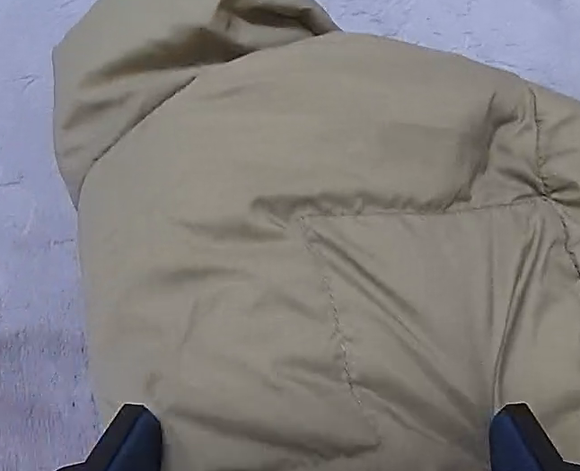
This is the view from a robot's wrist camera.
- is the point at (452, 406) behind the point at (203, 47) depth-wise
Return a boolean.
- false
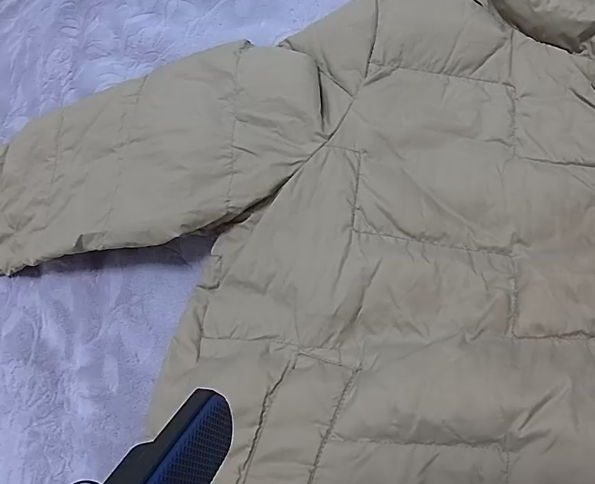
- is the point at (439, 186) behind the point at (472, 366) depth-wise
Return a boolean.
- true
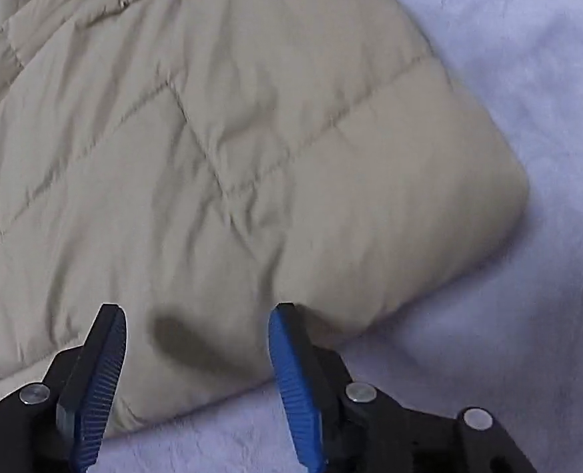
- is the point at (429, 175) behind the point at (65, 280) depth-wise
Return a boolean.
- false
